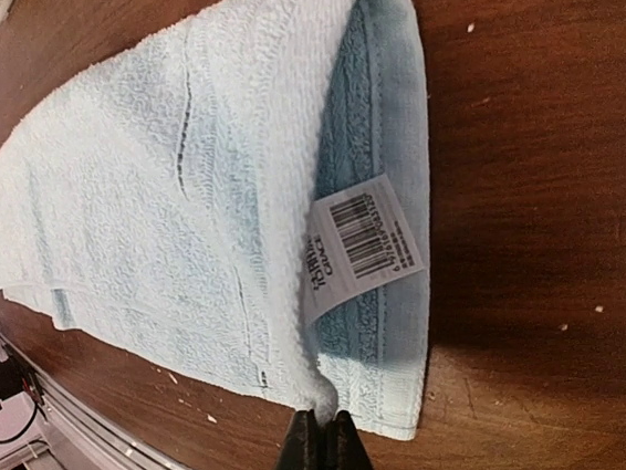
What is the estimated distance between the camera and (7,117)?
10.93 inches

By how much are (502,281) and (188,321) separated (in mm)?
132

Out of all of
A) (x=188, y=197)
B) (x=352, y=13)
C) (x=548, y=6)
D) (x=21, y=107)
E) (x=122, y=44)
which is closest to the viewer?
(x=548, y=6)

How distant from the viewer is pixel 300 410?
8.9 centimetres

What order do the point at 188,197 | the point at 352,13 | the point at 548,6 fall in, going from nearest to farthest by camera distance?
the point at 548,6
the point at 352,13
the point at 188,197

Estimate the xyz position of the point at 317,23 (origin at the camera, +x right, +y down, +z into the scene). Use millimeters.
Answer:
(1, -53, 85)

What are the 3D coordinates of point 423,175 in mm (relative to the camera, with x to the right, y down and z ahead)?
(30, -16, 100)

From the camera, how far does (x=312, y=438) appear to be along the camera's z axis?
0.078m

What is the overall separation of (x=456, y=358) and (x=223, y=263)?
8.9cm

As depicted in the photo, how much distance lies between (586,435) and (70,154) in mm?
271

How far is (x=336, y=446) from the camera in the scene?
0.074m

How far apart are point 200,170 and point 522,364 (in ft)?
0.402

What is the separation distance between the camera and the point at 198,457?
213mm

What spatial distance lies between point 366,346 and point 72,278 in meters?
0.209

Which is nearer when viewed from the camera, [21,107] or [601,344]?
[601,344]

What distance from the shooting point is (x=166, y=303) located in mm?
168

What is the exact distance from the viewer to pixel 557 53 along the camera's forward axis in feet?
0.241

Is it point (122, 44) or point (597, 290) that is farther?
point (122, 44)

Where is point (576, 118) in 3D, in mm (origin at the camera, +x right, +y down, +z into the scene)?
(67, -29, 75)

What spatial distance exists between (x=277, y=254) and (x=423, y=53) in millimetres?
68

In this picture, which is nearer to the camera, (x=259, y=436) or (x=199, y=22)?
(x=199, y=22)

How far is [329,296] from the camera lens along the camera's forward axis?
0.104m

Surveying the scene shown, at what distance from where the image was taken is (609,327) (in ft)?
0.266
